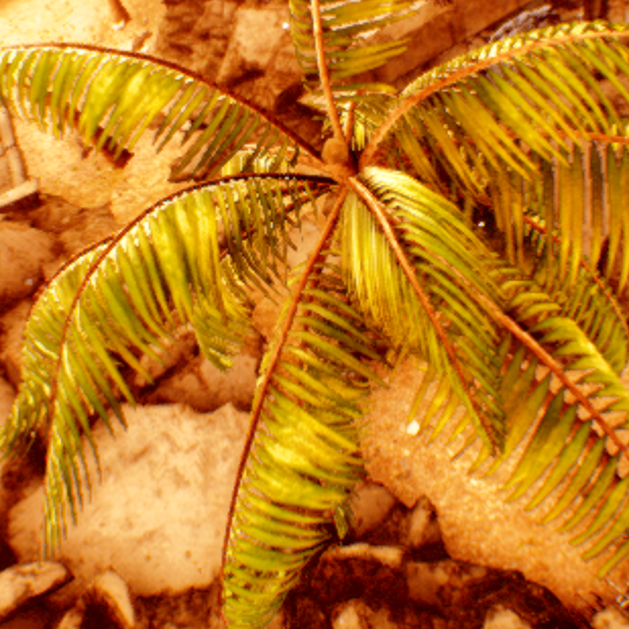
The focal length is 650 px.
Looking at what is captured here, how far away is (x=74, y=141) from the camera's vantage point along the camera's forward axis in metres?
17.5

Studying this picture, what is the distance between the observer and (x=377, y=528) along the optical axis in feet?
34.5

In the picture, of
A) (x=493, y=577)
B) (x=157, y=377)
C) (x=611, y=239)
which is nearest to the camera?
(x=611, y=239)

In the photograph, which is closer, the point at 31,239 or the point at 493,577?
the point at 493,577

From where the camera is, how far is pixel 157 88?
153 inches

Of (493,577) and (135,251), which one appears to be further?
(493,577)

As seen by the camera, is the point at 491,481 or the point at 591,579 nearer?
the point at 591,579

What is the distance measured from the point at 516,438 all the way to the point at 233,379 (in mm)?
8249

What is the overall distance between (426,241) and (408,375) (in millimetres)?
8973

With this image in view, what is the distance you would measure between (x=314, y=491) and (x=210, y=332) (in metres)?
2.11

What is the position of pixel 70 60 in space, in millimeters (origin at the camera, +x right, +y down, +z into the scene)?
(-1537, -1598, 3807)

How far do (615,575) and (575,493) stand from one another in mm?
6347

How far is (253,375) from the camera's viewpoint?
1188 cm

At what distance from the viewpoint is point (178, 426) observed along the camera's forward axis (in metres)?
11.0

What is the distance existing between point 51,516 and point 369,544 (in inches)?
269

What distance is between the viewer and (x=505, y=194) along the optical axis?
435 centimetres

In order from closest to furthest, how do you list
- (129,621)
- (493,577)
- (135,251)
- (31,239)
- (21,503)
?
(135,251)
(129,621)
(493,577)
(21,503)
(31,239)

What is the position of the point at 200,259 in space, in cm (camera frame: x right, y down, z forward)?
(-66, -33, 369)

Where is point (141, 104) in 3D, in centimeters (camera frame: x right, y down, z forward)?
(-110, -134, 392)

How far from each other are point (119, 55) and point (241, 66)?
12.3 metres

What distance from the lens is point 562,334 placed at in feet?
12.2

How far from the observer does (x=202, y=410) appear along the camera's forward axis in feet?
38.1

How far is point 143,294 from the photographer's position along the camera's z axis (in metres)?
3.52
